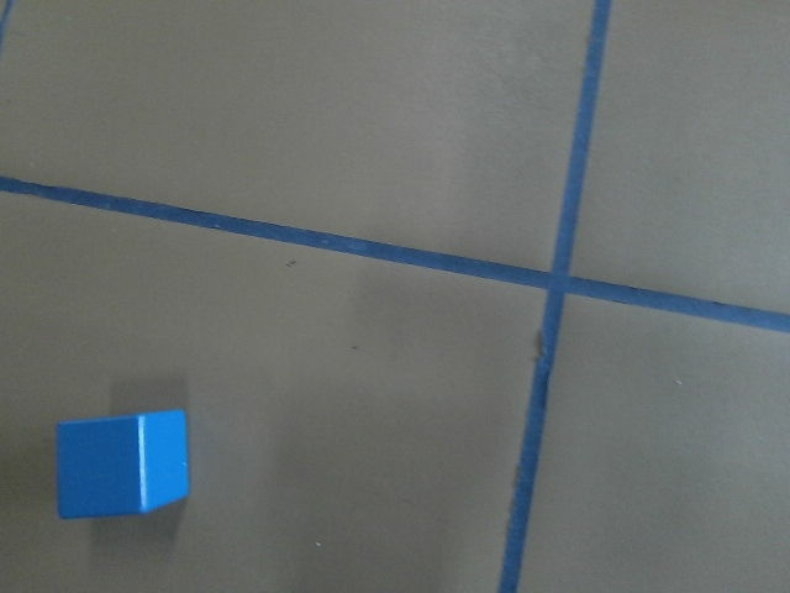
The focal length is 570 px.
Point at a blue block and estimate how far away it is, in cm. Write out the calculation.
Location: (121, 463)
Edge pixels: (119, 416), (125, 514)
Size in pixels = sqrt((125 - 119)^2 + (514 - 416)^2) = 98 px
True size: about 4.9 cm
Depth = focal length * true size / size in pixels = 570 * 4.9 / 98 = 28.5 cm
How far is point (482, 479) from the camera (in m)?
0.32
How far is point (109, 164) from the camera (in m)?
0.37
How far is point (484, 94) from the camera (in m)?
0.35
